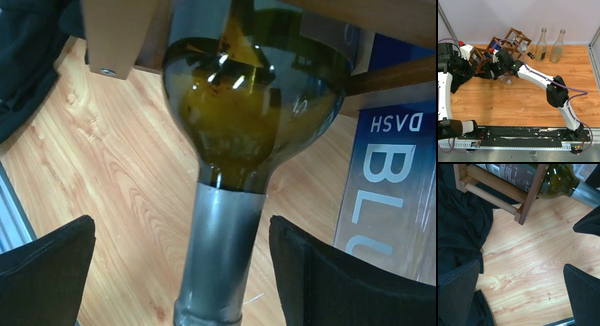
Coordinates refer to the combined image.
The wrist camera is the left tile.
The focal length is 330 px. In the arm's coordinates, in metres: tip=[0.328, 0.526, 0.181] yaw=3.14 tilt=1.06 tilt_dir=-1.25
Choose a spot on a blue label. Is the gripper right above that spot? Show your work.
Blue label: pixel (407, 189)
Going straight down, the gripper lands at: (275, 219)
Offset right in the image ≈ 0.091 m
Offset up in the image ≈ 0.015 m
Image right, in the arm's axes = (cos(yaw), sin(yaw)) = (cos(3.14), sin(3.14)) = (-1.000, 0.002)
Image up, in the arm's axes = (-sin(yaw), cos(yaw)) = (-0.002, -1.000)
Move = offset right * image right + offset up * image up = 0.091 * (-1.000, 0.002) + 0.015 * (-0.002, -1.000) = (-0.091, -0.015) m
Goal = tip + move = (0.328, 0.526) + (-0.091, -0.015) = (0.237, 0.511) m
Distance to move = sqrt((-0.091)^2 + (-0.015)^2) = 0.092 m
Lined up (within 0.02 m)? 0.092 >= 0.02, so no
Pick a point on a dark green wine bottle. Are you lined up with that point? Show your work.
Dark green wine bottle: pixel (251, 98)
Going straight down, the gripper lands at: (275, 219)
Offset right in the image ≈ 0.043 m, ignoring height (the point only appears left of the landing spot because of the viewpoint)
Offset up in the image ≈ 0.043 m
Image right, in the arm's axes = (cos(yaw), sin(yaw)) = (cos(3.14), sin(3.14)) = (-1.000, 0.002)
Image up, in the arm's axes = (-sin(yaw), cos(yaw)) = (-0.002, -1.000)
Move = offset right * image right + offset up * image up = 0.043 * (-1.000, 0.002) + 0.043 * (-0.002, -1.000) = (-0.043, -0.043) m
Goal = tip + move = (0.328, 0.526) + (-0.043, -0.043) = (0.285, 0.483) m
Distance to move = sqrt((-0.043)^2 + (-0.043)^2) = 0.061 m
Lined up (within 0.02 m)? 0.061 >= 0.02, so no
